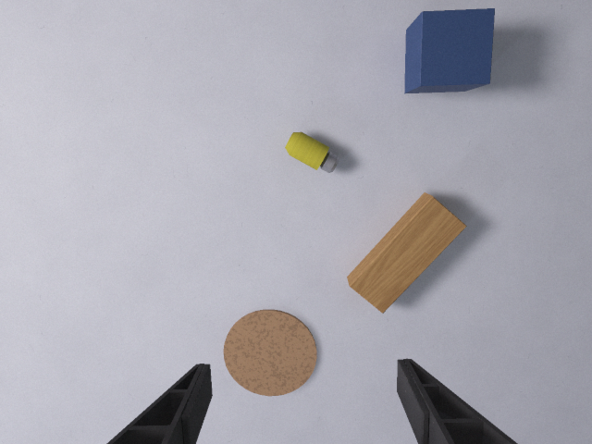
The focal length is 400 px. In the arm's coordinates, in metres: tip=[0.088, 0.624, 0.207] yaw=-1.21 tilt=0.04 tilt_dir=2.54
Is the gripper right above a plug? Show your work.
Plug: at (311, 152)
Going straight down, the gripper lands at: (308, 224)
Error right in the picture: about 0.004 m
Error up in the picture: about 0.073 m
Picture right, in the arm's axes = (cos(yaw), sin(yaw)) = (cos(-1.21), sin(-1.21)) = (0.353, -0.936)
Picture up, in the arm's axes = (-sin(yaw), cos(yaw)) = (0.936, 0.353)
Move = error right * picture right + error up * picture up = 0.004 * (0.353, -0.936) + 0.073 * (0.936, 0.353) = (0.070, 0.022) m
New position = tip + move = (0.088, 0.624) + (0.070, 0.022) = (0.158, 0.646) m
Length of the move = sqrt(0.070^2 + 0.022^2) = 0.073 m
Lined up (within 0.02 m)? 0.073 >= 0.02, so no
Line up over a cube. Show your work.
Cube: at (449, 51)
Going straight down, the gripper lands at: (308, 224)
Error right in the picture: about 0.115 m
Error up in the picture: about 0.150 m
Picture right, in the arm's axes = (cos(yaw), sin(yaw)) = (cos(-1.21), sin(-1.21)) = (0.353, -0.936)
Picture up, in the arm's axes = (-sin(yaw), cos(yaw)) = (0.936, 0.353)
Move = error right * picture right + error up * picture up = 0.115 * (0.353, -0.936) + 0.150 * (0.936, 0.353) = (0.181, -0.055) m
New position = tip + move = (0.088, 0.624) + (0.181, -0.055) = (0.269, 0.569) m
Length of the move = sqrt(0.181^2 + (-0.055)^2) = 0.189 m
Lined up already (within 0.02 m)? 0.189 >= 0.02, so no
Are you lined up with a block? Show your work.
Block: at (405, 252)
Going straight down, the gripper lands at: (308, 224)
Error right in the picture: about 0.092 m
Error up in the picture: about -0.023 m
Picture right, in the arm's axes = (cos(yaw), sin(yaw)) = (cos(-1.21), sin(-1.21)) = (0.353, -0.936)
Picture up, in the arm's axes = (-sin(yaw), cos(yaw)) = (0.936, 0.353)
Move = error right * picture right + error up * picture up = 0.092 * (0.353, -0.936) + (-0.023) * (0.936, 0.353) = (0.011, -0.094) m
New position = tip + move = (0.088, 0.624) + (0.011, -0.094) = (0.099, 0.530) m
Length of the move = sqrt(0.011^2 + (-0.094)^2) = 0.095 m
Lined up (within 0.02 m)? 0.095 >= 0.02, so no
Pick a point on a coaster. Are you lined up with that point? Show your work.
Coaster: at (270, 352)
Going straight down, the gripper lands at: (308, 224)
Error right in the picture: about -0.045 m
Error up in the picture: about -0.141 m
Picture right, in the arm's axes = (cos(yaw), sin(yaw)) = (cos(-1.21), sin(-1.21)) = (0.353, -0.936)
Picture up, in the arm's axes = (-sin(yaw), cos(yaw)) = (0.936, 0.353)
Move = error right * picture right + error up * picture up = -0.045 * (0.353, -0.936) + (-0.141) * (0.936, 0.353) = (-0.148, -0.008) m
New position = tip + move = (0.088, 0.624) + (-0.148, -0.008) = (-0.060, 0.616) m
Length of the move = sqrt((-0.148)^2 + (-0.008)^2) = 0.148 m
Lined up (within 0.02 m)? 0.148 >= 0.02, so no
